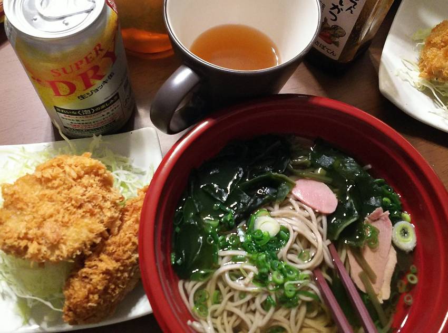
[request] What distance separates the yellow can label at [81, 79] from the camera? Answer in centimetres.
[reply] Approximately 39.5 cm.
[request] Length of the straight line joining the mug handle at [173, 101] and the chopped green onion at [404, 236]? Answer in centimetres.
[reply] Close to 18.2 cm.
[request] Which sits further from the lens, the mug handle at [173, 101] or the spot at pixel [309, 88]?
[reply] The spot at pixel [309, 88] is the more distant one.
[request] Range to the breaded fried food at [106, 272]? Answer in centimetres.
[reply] 37.9 cm from the camera.
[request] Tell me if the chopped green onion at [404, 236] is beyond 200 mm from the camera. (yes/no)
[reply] Yes.
